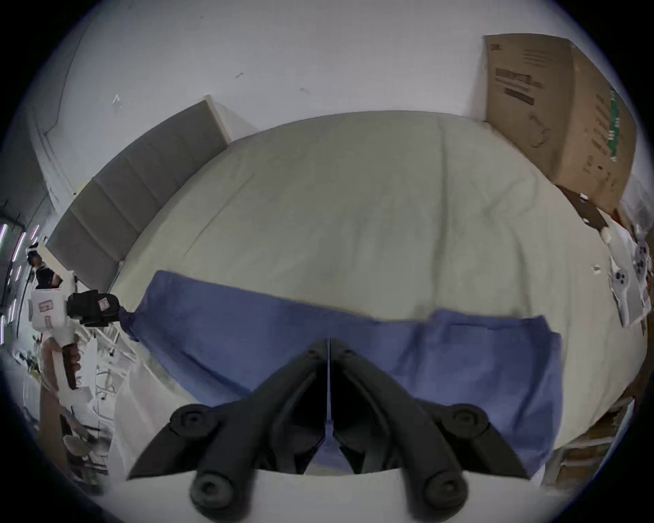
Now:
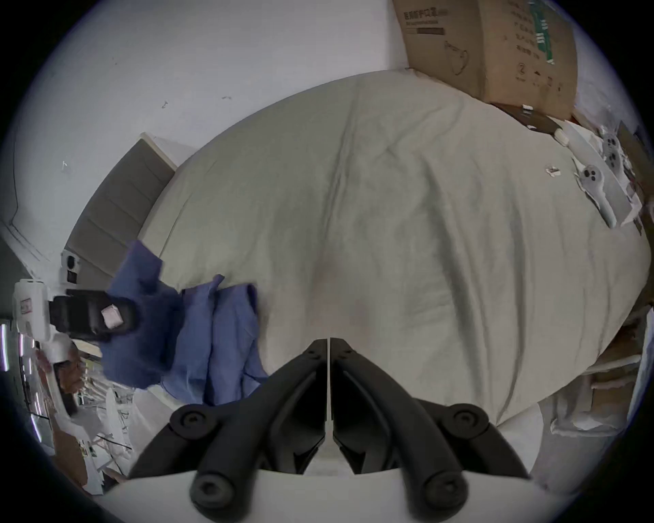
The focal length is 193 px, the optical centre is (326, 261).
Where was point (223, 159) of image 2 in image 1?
[295, 152]
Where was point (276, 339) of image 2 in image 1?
hidden
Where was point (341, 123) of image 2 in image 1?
[436, 163]
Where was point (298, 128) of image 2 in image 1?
[389, 150]
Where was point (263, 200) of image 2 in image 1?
[359, 218]
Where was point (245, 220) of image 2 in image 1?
[336, 232]
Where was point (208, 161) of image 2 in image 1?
[273, 147]
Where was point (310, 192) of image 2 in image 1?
[416, 230]
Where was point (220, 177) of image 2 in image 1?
[293, 170]
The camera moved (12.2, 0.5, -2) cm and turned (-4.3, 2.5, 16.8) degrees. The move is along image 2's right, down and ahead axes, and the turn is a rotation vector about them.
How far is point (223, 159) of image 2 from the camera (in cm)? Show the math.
Same point in image 1: (295, 152)
Lens distortion: too large to triangulate
Depth by eye ≈ 52.3 cm
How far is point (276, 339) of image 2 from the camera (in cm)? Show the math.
Same point in image 1: hidden, so can't triangulate
Depth by eye ≈ 19.0 cm
